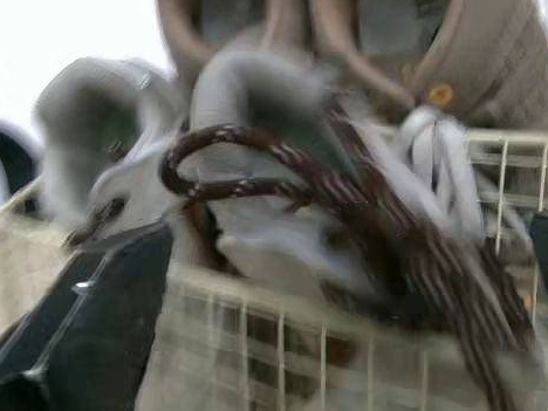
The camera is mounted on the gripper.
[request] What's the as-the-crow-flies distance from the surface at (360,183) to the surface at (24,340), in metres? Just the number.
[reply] 0.068
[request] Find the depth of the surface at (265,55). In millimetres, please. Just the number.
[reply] 124
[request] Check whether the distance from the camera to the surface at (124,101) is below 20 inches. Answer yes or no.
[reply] Yes.
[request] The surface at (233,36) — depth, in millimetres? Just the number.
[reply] 214
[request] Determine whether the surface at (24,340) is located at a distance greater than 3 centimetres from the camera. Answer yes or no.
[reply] Yes.
